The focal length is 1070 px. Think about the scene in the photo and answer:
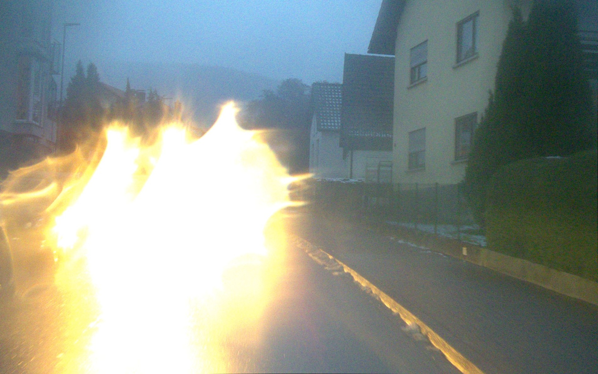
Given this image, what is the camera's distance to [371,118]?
194ft

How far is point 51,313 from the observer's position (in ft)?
37.5

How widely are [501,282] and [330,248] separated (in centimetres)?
674

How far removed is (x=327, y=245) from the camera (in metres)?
21.5

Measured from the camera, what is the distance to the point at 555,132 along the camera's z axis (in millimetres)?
21334

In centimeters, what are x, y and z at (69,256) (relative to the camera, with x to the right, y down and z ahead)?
(-351, 113, 1650)

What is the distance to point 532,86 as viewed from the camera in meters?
22.7

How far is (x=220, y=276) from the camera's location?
15473 mm

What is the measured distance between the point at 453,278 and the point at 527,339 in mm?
5678

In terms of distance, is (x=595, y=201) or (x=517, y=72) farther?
(x=517, y=72)

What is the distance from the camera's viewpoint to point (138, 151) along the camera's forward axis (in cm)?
7261

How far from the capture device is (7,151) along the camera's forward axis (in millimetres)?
36290

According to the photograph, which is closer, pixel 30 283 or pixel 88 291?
pixel 88 291

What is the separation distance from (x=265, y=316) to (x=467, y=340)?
2913 mm

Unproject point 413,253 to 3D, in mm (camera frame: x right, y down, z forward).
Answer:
(2215, 1328, 20242)

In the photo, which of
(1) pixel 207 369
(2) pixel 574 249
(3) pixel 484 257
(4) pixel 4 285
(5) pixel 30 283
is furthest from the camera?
(3) pixel 484 257

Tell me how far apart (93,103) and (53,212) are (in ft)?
198

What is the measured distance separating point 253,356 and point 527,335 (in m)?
2.73

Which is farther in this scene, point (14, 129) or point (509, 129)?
point (14, 129)

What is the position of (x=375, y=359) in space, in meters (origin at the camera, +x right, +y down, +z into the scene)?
(0.67, 1.49, 9.11)

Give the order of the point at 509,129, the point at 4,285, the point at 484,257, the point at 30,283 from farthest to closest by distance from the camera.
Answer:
the point at 509,129 > the point at 484,257 > the point at 30,283 > the point at 4,285

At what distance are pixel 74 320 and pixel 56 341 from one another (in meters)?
1.56

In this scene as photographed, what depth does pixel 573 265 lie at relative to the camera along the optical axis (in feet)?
43.5
